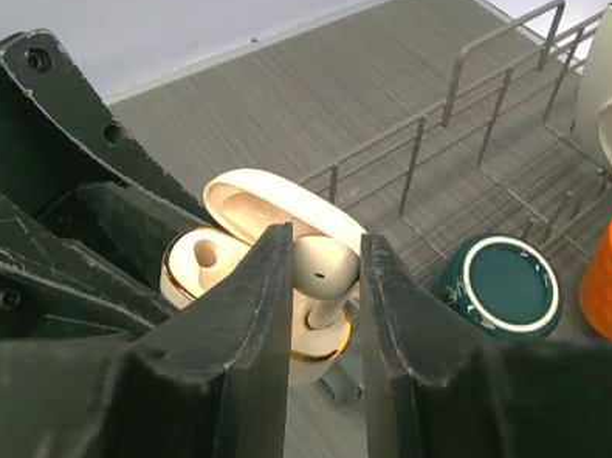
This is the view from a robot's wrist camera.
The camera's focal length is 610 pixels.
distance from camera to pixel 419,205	59.3 centimetres
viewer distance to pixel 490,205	59.5 centimetres
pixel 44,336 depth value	19.1 centimetres
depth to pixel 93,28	66.4 centimetres
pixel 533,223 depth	56.2 centimetres
